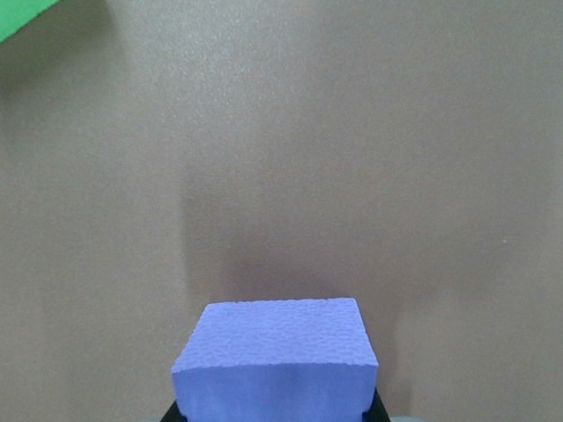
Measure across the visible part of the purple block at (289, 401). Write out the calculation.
Real size ≈ 5.3 cm
Endpoints: (177, 401), (370, 401)
Size in pixels = 370 - 177 = 193 px
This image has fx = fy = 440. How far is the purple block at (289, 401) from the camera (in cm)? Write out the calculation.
Distance = focal length · real size / size in pixels = 440 · 5.3 / 193 = 12.1 cm
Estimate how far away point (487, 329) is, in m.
0.186
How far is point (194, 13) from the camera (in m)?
0.165
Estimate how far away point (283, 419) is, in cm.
12.2
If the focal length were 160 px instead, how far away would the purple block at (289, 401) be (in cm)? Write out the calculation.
Distance = focal length · real size / size in pixels = 160 · 5.3 / 193 = 4.4 cm
